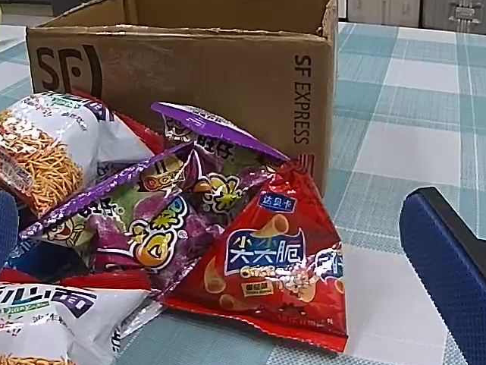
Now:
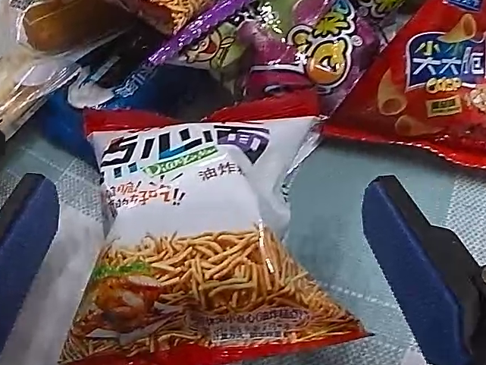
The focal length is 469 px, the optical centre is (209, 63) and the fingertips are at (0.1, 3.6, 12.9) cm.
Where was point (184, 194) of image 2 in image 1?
[19, 330]
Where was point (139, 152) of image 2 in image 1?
[1, 298]
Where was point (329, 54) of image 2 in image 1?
[158, 243]
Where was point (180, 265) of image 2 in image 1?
out of view
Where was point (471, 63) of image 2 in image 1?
[287, 253]
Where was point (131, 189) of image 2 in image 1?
out of view
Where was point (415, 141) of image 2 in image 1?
[235, 315]
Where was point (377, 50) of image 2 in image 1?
[211, 240]
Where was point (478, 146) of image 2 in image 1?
[293, 321]
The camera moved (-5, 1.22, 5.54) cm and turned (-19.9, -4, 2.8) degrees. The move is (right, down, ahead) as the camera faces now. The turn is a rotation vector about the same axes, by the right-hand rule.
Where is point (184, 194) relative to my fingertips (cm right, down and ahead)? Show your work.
In image 1: (19, 330)
Lens distortion: too large to triangulate
Depth by eye ≈ 12.3 cm
Right of the camera = (x - centre x) * depth / focal length = (184 - 209) * 12.3 / 469 = -0.7 cm
Down from the camera = (y - centre y) * depth / focal length = (194 - 63) * 12.3 / 469 = 3.4 cm
Offset = (right, down, depth) - fingertips = (-0.7, 3.4, 12.3) - (0.1, 3.6, 12.9) = (-0.8, -0.2, -0.6) cm
Between the fingers? yes
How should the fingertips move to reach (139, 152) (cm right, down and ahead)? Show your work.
In image 1: (1, 298)
Lens distortion: too large to triangulate
Depth by eye ≈ 14.0 cm
Right of the camera = (x - centre x) * depth / focal length = (139 - 209) * 14.0 / 469 = -2.1 cm
Down from the camera = (y - centre y) * depth / focal length = (152 - 63) * 14.0 / 469 = 2.7 cm
Offset = (right, down, depth) - fingertips = (-2.1, 2.7, 14.0) - (0.1, 3.6, 12.9) = (-2.2, -0.9, 1.1) cm
Between the fingers? maybe
